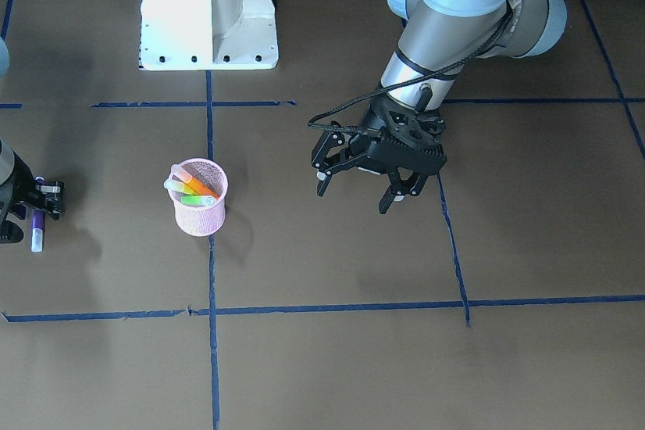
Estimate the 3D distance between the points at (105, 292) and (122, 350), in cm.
9.7
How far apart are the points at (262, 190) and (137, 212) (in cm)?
21.6
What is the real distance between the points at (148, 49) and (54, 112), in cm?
21.4
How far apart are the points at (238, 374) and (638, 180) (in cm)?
79.5
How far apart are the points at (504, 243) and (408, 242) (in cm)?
16.3
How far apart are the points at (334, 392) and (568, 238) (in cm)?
49.4
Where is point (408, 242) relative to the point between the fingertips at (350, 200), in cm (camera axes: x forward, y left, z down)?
15.1, -12.6, 5.7
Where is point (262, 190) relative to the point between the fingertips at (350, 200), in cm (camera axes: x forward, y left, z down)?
17.9, 11.7, -3.3
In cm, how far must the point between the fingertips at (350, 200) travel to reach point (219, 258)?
24.1
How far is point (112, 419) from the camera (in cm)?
76.2
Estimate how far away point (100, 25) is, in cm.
106.4
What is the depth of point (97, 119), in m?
0.97
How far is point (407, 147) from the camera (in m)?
0.57
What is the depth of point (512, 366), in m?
0.82
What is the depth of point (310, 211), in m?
0.92
